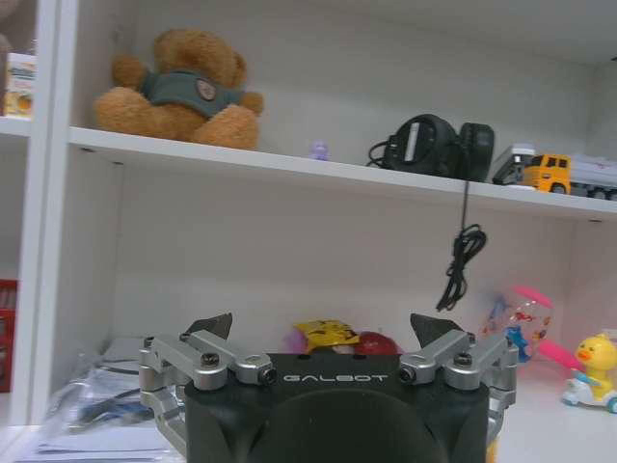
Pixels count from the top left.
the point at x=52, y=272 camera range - 42.3 cm
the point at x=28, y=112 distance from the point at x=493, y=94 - 81.2 cm
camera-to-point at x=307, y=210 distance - 72.0 cm
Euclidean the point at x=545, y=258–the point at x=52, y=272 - 92.0 cm
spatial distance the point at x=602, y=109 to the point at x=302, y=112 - 65.2 cm
